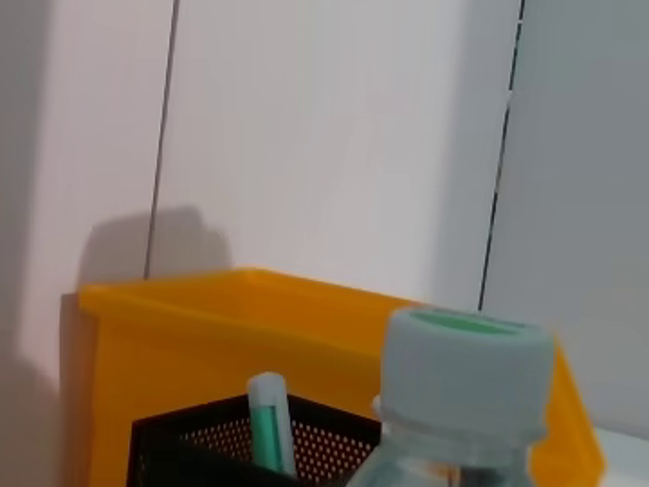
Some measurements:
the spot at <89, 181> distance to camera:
51.9 centimeters.
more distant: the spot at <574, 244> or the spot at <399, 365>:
The spot at <574, 244>.
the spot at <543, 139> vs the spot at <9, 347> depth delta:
39.4 centimeters.
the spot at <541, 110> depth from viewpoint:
89.1 centimeters.
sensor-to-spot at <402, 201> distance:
78.5 centimeters.
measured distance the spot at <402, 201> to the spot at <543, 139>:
17.3 centimeters.
